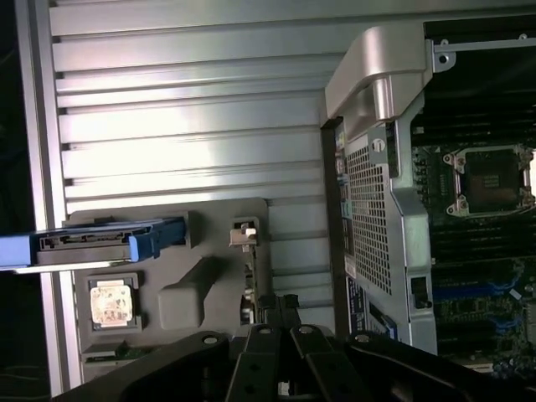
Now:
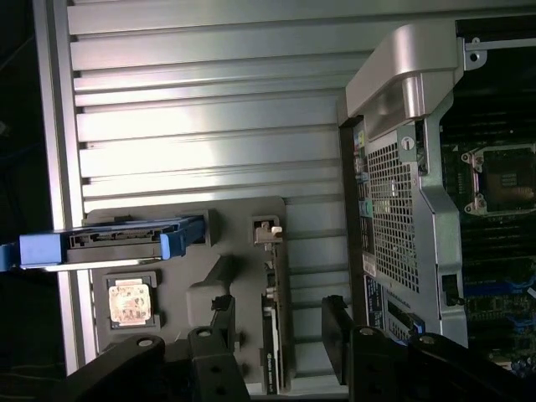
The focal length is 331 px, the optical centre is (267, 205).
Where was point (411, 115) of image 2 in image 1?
[381, 117]
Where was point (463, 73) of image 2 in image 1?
[432, 75]
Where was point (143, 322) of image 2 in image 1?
[125, 324]
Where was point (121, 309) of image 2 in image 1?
[102, 310]
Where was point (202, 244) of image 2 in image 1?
[182, 245]
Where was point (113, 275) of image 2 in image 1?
[95, 276]
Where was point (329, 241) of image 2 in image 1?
[313, 242]
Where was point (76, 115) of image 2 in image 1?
[59, 116]
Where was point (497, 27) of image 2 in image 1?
[465, 29]
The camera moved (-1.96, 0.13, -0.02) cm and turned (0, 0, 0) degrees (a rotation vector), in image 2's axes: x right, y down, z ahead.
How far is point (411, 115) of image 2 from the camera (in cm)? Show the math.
Match in image 1: (381, 117)
Lens distortion: small
With the camera's turn undone = (381, 117) rotated by (0, 0, 0) degrees = (381, 117)
Disparity in x = 381 - 411 = -30 px
Pixels from centre = 381 - 267 = 114 px
Depth = (focal length * move right - pixels from centre * move ahead) / disparity = (331 * (-1.96) - 114 * (-0.02)) / (-30) = (-648.76 - (-2.28)) / (-30) = -646.48 / (-30) = 21.5 cm
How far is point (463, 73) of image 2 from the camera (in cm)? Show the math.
Match in image 1: (432, 75)
Lens distortion: small
With the camera's turn undone = (432, 75) rotated by (0, 0, 0) degrees = (432, 75)
Disparity in x = 432 - 463 = -31 px
Pixels from centre = 432 - 267 = 165 px
Depth = (focal length * move right - pixels from centre * move ahead) / disparity = (331 * (-1.96) - 165 * (-0.02)) / (-31) = (-648.76 - (-3.3)) / (-31) = -645.46 / (-31) = 20.8 cm
